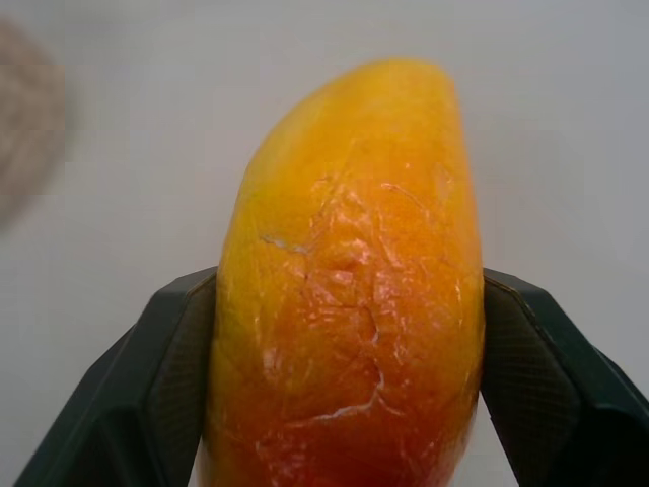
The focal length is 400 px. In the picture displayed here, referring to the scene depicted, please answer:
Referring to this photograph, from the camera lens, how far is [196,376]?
2.63 inches

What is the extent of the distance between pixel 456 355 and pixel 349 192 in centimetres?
3.3

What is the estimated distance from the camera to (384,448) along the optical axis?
6.0 centimetres

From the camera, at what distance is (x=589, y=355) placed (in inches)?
2.40

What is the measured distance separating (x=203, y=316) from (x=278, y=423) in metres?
0.023

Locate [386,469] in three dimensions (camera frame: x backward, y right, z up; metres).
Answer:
(-0.061, 0.010, -0.035)

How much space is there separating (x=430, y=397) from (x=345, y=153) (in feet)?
0.141

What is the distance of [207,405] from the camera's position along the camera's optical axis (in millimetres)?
70

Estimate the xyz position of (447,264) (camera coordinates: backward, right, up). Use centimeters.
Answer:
(-6.8, 2.2, -0.4)

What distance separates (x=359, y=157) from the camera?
0.069 metres

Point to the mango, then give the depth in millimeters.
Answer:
(350, 294), 64 millimeters

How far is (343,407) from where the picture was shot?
2.38 inches

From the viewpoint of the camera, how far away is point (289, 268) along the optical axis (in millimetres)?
67

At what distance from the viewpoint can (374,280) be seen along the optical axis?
0.064 meters

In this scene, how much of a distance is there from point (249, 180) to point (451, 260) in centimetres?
4.1
